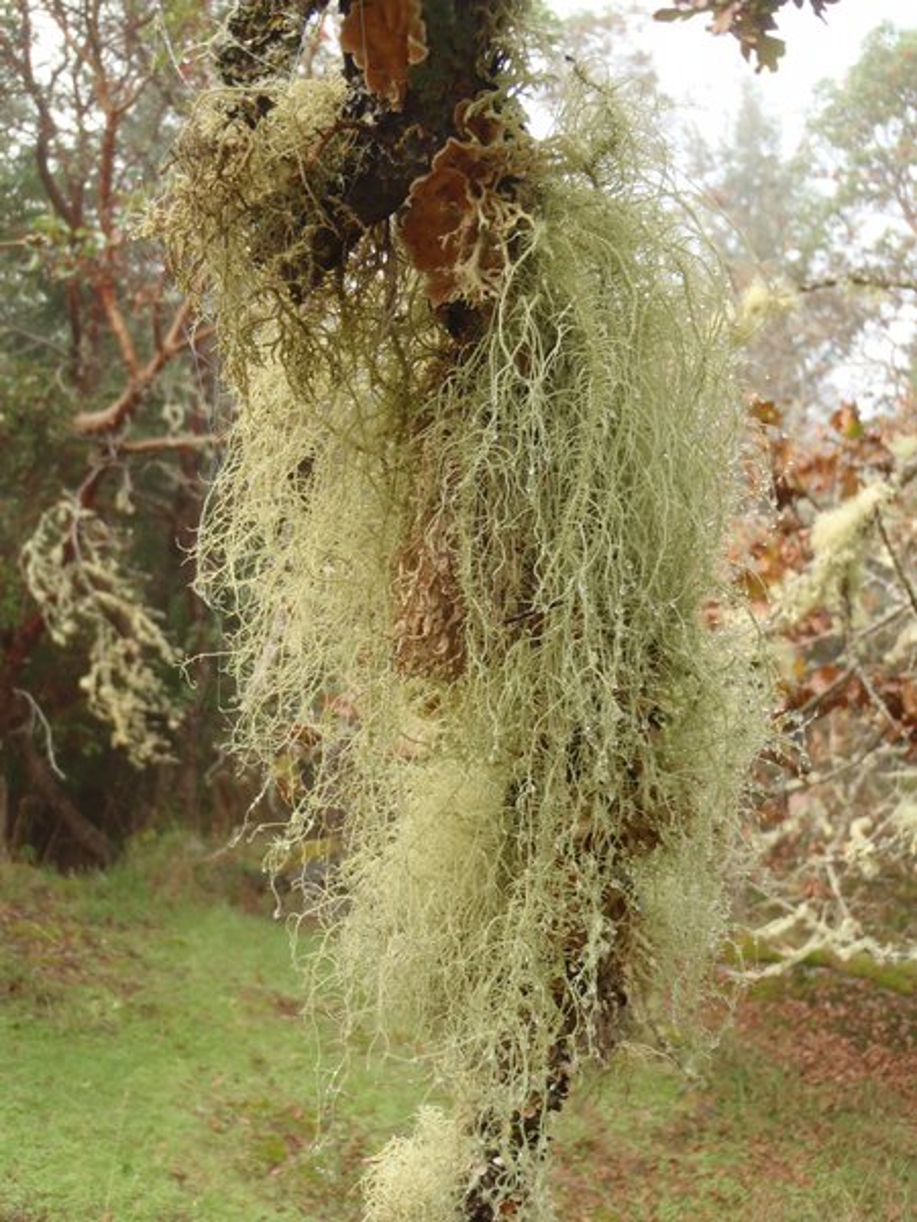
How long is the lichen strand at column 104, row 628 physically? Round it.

Somewhere around 0.3 metres.

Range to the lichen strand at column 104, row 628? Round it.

Somewhere near 2.5 metres.

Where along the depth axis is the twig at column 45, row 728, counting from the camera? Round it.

2.5 metres from the camera.

